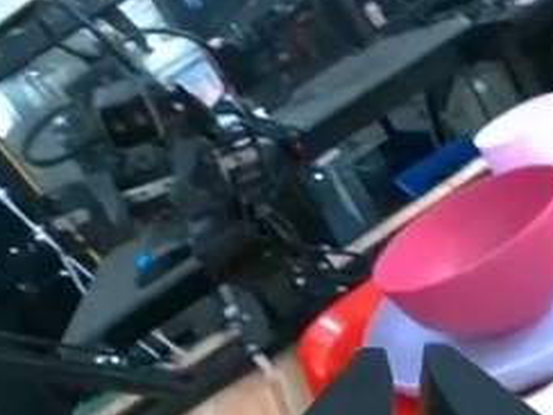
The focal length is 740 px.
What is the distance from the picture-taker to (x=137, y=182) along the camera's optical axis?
0.616 m

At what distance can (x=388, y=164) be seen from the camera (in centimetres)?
391.4

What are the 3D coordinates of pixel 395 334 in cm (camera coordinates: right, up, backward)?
(9.1, -9.6, -55.2)

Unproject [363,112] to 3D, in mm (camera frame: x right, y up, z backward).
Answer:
(138, 148, -1162)

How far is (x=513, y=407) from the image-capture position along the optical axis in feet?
0.261

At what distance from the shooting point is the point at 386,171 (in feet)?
12.744

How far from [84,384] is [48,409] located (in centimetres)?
16.1

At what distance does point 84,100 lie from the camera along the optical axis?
2.102 ft

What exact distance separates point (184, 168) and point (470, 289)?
0.256 metres

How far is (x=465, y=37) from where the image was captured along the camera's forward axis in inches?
45.93

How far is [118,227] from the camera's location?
2.011 feet

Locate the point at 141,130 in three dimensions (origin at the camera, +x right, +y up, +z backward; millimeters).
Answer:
(-108, 62, -613)

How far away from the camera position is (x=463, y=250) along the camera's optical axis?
1.837 feet

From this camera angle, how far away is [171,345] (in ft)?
3.303
